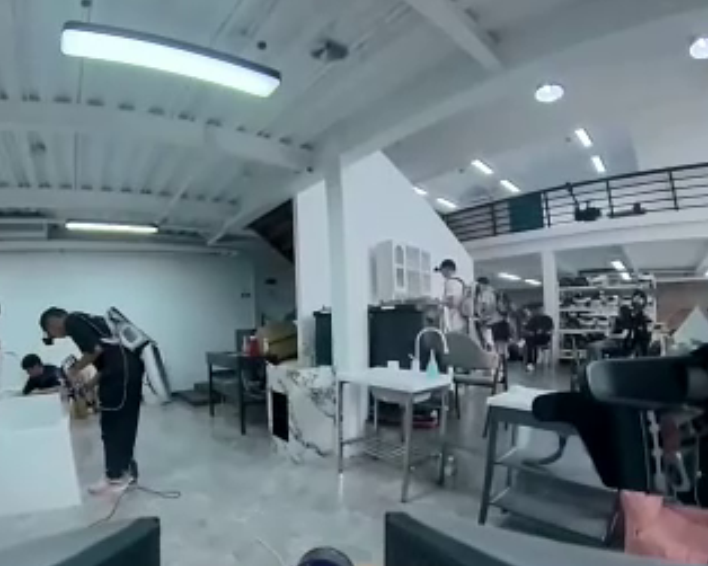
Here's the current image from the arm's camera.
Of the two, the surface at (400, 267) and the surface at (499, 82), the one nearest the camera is the surface at (499, 82).
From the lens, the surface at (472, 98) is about 2.26 metres away.
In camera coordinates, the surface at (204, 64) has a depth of 1.58 metres.
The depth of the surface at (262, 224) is 4.81 metres.
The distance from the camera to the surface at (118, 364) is 1.85 metres.
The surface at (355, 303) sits 2.95 metres from the camera.
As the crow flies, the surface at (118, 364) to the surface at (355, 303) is 1.93 metres.
